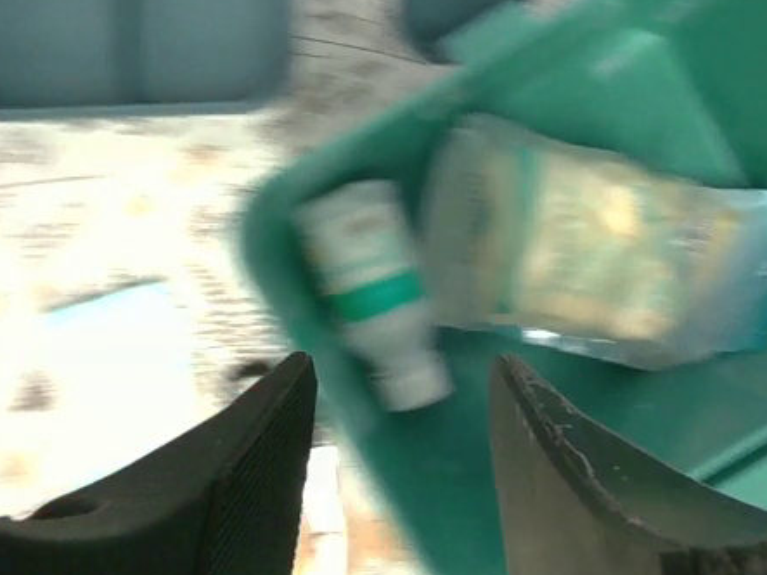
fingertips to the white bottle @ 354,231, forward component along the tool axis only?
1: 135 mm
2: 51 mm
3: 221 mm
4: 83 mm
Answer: 1
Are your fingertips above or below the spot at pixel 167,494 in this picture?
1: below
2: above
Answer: 2
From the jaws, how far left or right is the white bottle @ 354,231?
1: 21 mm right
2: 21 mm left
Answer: 2
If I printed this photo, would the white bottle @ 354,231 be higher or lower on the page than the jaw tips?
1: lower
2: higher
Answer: 2
